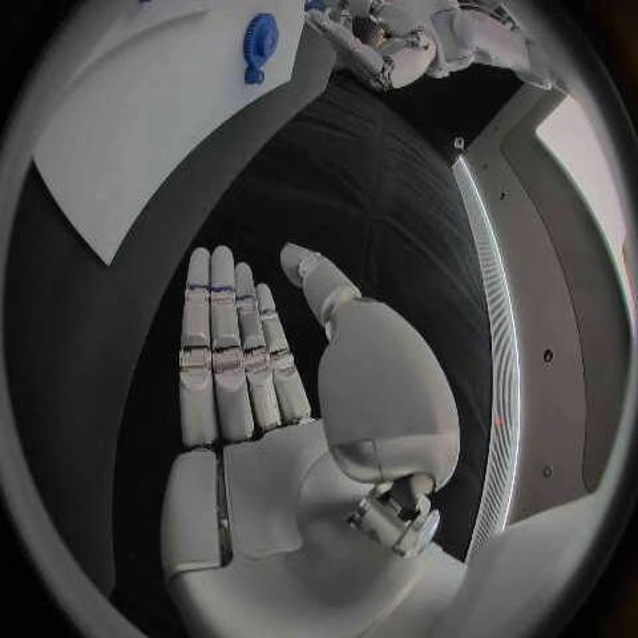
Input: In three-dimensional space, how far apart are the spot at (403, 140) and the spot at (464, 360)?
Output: approximately 1.813 m
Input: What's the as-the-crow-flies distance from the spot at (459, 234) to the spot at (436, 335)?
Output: approximately 1.008 m
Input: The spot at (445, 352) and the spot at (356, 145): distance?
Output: approximately 1.298 m
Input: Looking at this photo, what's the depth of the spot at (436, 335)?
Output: approximately 0.841 m
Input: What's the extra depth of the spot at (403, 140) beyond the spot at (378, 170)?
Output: approximately 0.336 m
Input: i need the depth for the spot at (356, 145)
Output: approximately 1.089 m
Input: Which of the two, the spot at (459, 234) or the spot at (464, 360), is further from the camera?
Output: the spot at (459, 234)
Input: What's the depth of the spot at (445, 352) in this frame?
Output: approximately 0.834 m
